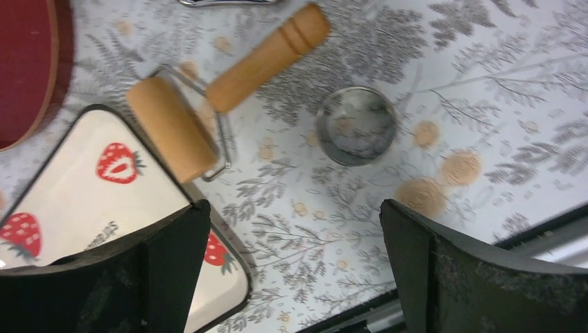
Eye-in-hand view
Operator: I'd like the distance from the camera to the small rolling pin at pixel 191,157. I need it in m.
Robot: It's 0.268 m away.
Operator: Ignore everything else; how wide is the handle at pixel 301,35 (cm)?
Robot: I'd estimate 2.4 cm.
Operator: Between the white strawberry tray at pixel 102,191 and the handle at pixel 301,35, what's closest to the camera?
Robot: Closer: the handle
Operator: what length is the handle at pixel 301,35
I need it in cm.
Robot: Roughly 11.4 cm at its longest.
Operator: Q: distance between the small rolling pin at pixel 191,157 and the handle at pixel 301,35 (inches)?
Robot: roughly 5.5 in
